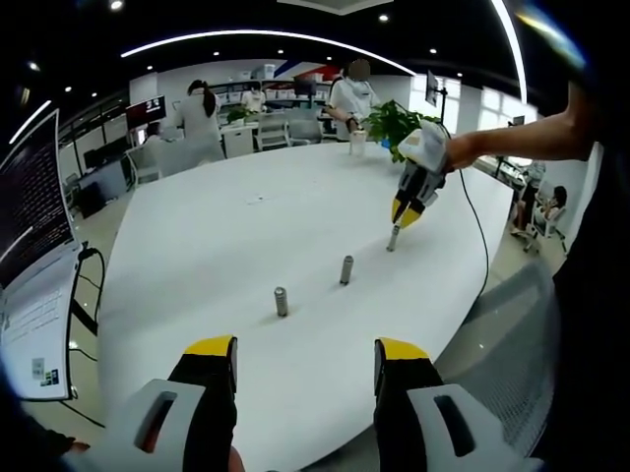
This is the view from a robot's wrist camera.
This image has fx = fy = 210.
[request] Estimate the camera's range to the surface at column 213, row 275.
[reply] Depth: 36.0 centimetres.
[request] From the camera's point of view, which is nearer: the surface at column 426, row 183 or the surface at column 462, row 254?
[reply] The surface at column 426, row 183, it seems.
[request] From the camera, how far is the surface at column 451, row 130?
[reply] It's about 388.6 centimetres away.
